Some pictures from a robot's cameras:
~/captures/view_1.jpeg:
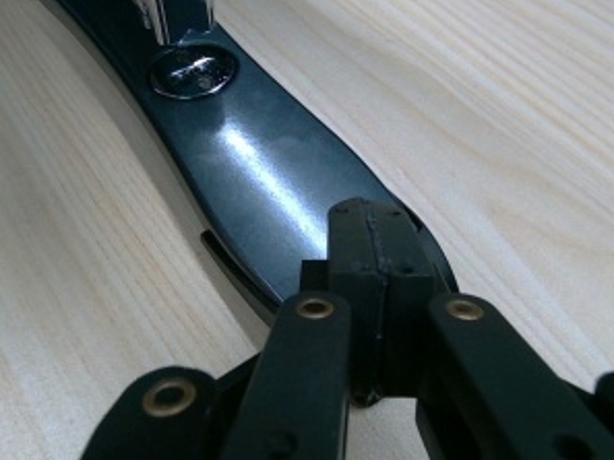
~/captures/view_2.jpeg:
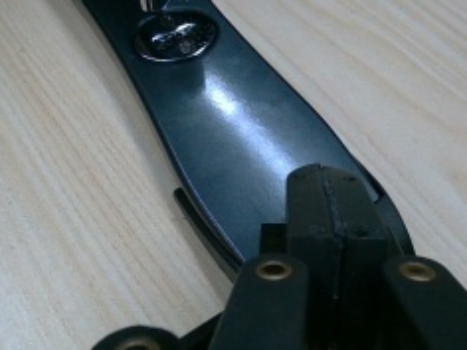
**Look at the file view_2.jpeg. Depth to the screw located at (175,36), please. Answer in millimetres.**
I'd say 147 mm.

